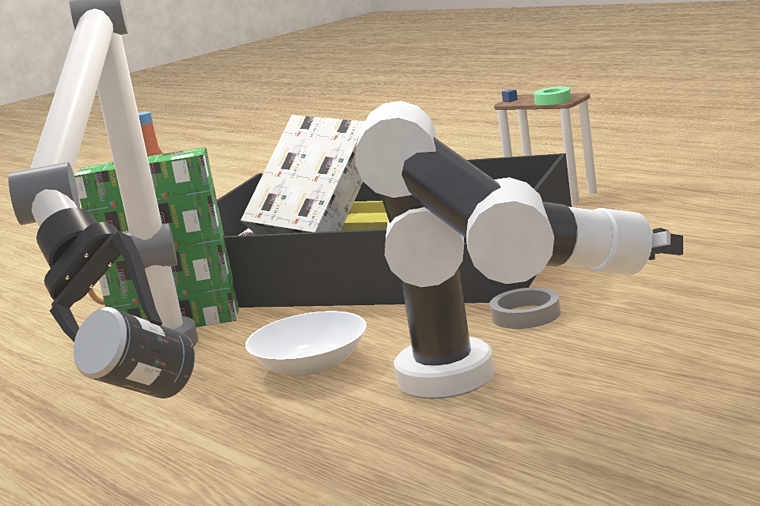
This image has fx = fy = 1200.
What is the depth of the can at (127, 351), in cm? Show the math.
Real size ≈ 12.6 cm
Edge pixels: (76, 334), (192, 373)
Size in the image = √((192 - 76)² + (373 - 334)²) = 122 px
Depth = focal length × real size / size in the image = 1200 × 12.6 / 122 = 123.9 cm
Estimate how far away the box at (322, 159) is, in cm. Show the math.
Real size ≈ 21.6 cm
Edge pixels: (287, 232), (342, 119)
Size in the image = √((342 - 287)² + (232 - 119)²) = 126 px
Depth = focal length × real size / size in the image = 1200 × 21.6 / 126 = 205.7 cm
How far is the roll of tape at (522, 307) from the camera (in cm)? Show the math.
Real size ≈ 9.5 cm
Edge pixels: (491, 312), (559, 303)
Size in the image = √((559 - 491)² + (312 - 303)²) = 69 px
Depth = focal length × real size / size in the image = 1200 × 9.5 / 69 = 165.2 cm
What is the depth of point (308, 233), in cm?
185.7
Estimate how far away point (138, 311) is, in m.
1.874
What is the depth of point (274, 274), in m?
1.902
